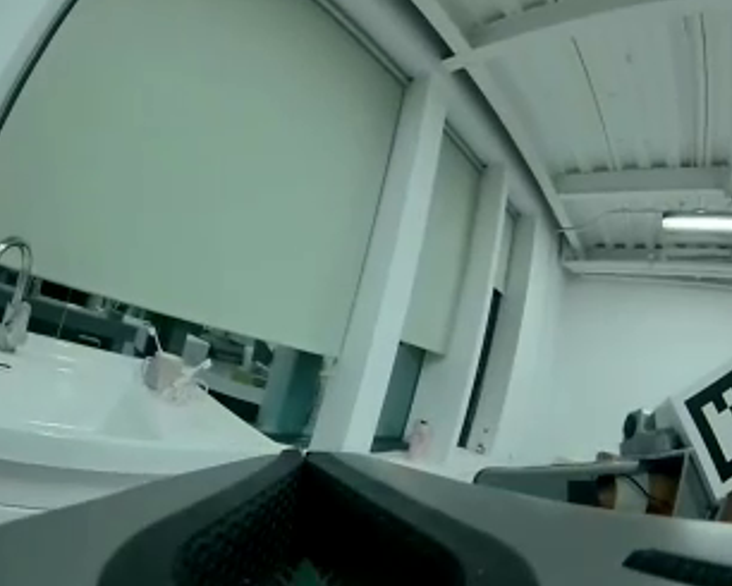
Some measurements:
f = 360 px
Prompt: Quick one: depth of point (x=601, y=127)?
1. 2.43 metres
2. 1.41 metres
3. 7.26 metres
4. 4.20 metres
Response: 1

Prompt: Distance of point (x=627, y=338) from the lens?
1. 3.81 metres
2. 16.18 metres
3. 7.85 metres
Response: 1

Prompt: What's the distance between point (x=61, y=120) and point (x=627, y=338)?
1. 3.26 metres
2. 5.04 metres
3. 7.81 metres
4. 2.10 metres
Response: 2

